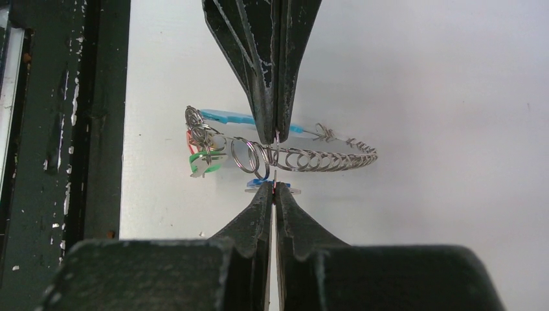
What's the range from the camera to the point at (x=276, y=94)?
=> 130 millimetres.
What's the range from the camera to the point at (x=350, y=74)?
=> 337 millimetres.
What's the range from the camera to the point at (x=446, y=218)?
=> 321 millimetres.
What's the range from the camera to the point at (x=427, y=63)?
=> 370 millimetres.
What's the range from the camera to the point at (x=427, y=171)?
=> 329 millimetres.
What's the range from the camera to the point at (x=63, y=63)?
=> 262 millimetres.
